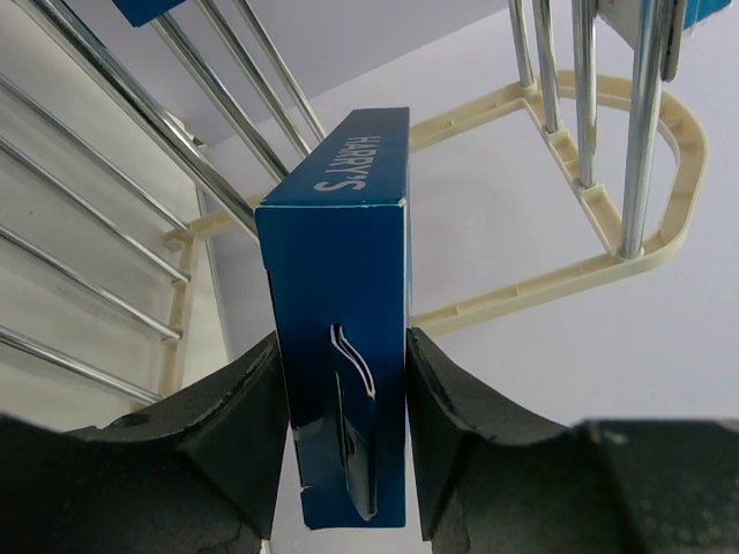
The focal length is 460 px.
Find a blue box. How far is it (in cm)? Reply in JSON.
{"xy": [335, 231], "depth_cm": 9.8}
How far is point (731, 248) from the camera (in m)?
0.403
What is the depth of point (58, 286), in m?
0.309
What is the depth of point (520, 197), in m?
0.461
